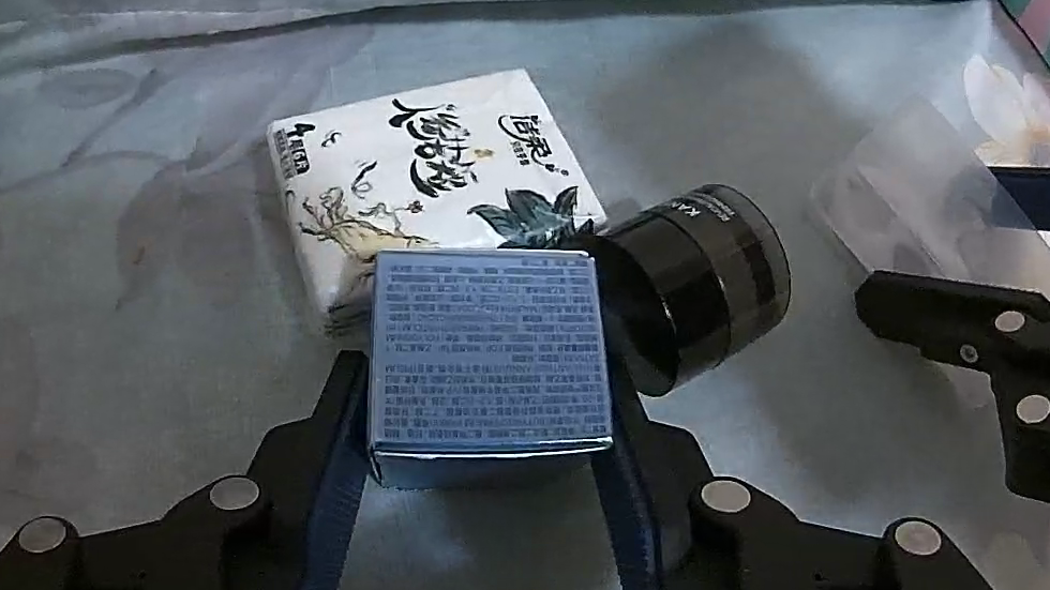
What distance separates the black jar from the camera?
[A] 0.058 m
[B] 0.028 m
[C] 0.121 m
C
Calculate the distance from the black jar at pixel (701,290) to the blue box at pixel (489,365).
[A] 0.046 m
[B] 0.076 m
A
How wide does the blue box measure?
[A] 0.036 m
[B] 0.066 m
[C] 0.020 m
A
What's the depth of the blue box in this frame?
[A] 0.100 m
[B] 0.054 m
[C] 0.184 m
A
